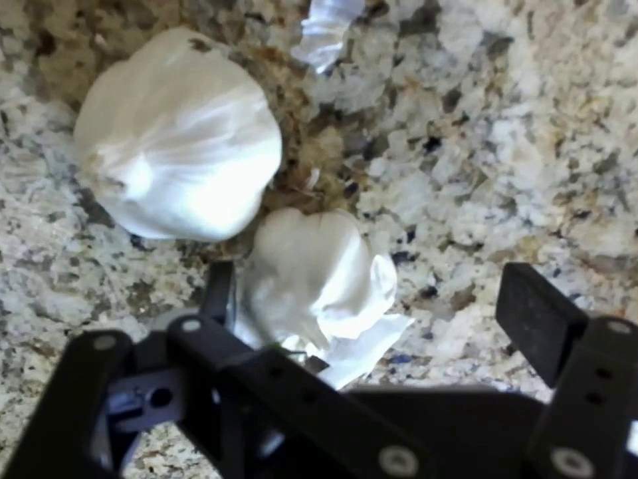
Carrying the large smooth garlic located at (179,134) to the white garlic bulb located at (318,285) means a horizontal move to the right in the frame.
the on-screen vertical direction for getting the white garlic bulb to the large smooth garlic is up
